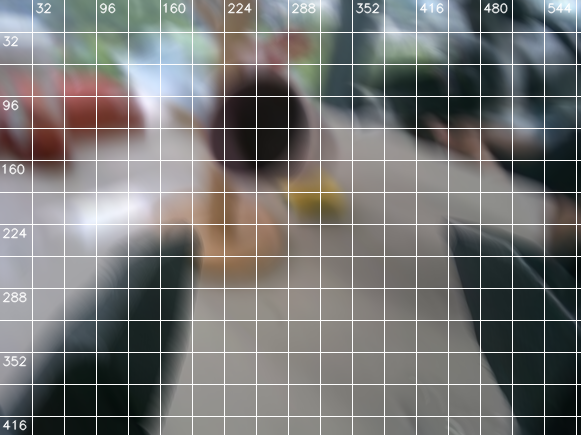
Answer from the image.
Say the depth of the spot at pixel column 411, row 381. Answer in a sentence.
The depth of the spot at pixel column 411, row 381 is 25.0 centimeters.
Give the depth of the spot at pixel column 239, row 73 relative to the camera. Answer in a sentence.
The range from the camera to the spot at pixel column 239, row 73 is 22.5 centimeters.
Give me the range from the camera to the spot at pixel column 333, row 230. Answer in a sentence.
The camera sees the spot at pixel column 333, row 230 at a depth of 40.2 centimeters.
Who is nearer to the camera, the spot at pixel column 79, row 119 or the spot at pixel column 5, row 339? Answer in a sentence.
In the comparison between the spot at pixel column 79, row 119 and the spot at pixel column 5, row 339, the closer to the camera is the spot at pixel column 5, row 339.
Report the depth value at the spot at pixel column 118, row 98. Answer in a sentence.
The depth at the spot at pixel column 118, row 98 is 49.4 centimeters.
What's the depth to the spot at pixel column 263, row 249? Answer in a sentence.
The spot at pixel column 263, row 249 lies at roughly 33.4 centimeters from the camera.
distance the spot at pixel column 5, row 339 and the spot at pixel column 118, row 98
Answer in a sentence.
The estimated distance from the spot at pixel column 118, row 98 to the spot at pixel column 5, row 339 is 37.3 centimeters.
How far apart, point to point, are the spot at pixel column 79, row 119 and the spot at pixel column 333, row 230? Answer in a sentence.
The Euclidean distance from the spot at pixel column 79, row 119 to the spot at pixel column 333, row 230 measures 35.8 centimeters.
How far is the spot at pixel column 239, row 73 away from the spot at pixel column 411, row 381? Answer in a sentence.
Measured point to point, the spot at pixel column 239, row 73 and the spot at pixel column 411, row 381 are 23.9 centimeters apart.
